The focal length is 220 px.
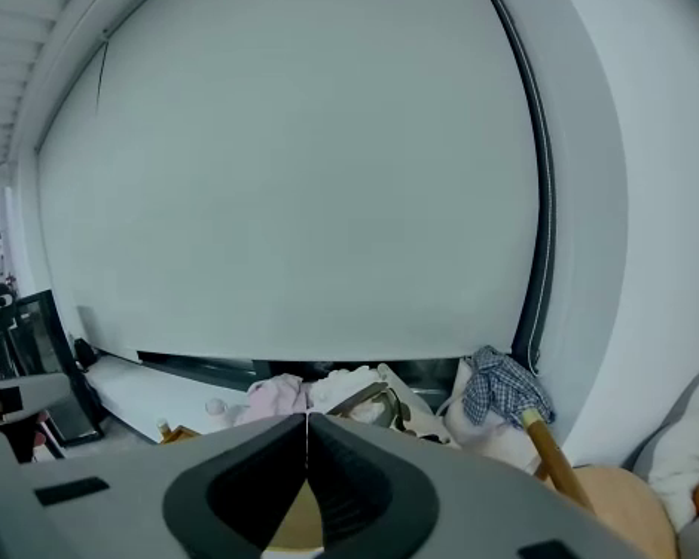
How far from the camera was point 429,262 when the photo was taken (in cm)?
59.3

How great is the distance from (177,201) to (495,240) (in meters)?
0.957

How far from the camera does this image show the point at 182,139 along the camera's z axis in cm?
55.5

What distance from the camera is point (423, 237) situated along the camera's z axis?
1.896ft

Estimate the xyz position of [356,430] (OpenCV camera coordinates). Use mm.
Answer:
(5, 63, 82)

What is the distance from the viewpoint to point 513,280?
23.09 inches

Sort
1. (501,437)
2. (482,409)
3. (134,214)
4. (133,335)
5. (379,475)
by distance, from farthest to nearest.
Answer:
(133,335), (134,214), (482,409), (501,437), (379,475)

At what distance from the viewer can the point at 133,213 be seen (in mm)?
620

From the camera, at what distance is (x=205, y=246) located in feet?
2.066

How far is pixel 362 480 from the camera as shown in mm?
60

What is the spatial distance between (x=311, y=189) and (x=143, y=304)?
0.859 m

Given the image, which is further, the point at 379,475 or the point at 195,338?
the point at 195,338

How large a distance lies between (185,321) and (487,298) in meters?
1.035

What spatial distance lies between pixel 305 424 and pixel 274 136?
67.0 cm

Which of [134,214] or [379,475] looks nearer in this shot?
[379,475]

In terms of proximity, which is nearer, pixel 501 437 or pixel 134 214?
pixel 501 437

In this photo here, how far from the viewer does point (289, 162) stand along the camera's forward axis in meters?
0.558

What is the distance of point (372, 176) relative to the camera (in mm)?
549

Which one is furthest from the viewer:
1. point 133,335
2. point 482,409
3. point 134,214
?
point 133,335

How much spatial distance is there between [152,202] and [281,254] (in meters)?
0.543

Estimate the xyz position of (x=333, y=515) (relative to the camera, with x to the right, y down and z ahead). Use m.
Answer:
(-0.003, 0.104, 0.068)

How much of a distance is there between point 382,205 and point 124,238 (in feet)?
3.267

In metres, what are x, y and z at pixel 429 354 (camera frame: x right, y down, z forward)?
(0.253, 0.228, 0.667)
